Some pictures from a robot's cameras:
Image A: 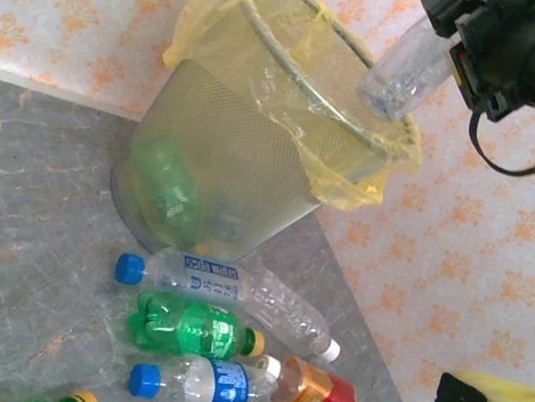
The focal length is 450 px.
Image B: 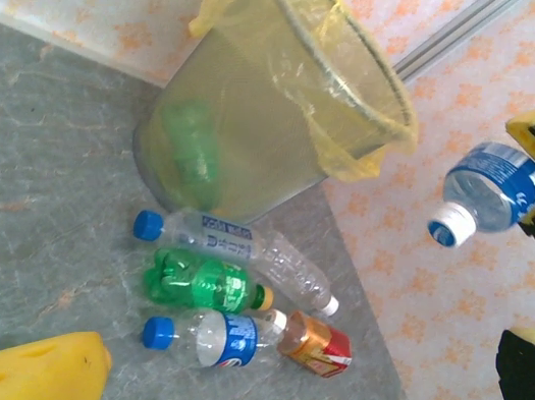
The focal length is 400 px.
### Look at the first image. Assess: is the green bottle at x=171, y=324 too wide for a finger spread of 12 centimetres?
No

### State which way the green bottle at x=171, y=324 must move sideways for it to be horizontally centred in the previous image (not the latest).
Right

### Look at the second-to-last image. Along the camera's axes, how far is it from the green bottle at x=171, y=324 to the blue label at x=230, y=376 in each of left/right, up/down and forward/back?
5.7 centimetres right / 5.1 centimetres down / 0.1 centimetres forward

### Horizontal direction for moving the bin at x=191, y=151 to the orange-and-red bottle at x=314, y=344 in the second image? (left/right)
Right

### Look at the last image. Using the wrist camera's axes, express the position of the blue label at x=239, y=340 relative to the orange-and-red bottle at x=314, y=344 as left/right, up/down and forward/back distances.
8.2 centimetres left / 3.7 centimetres up / 9.3 centimetres back

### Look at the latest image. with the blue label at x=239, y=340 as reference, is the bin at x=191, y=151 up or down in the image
Up

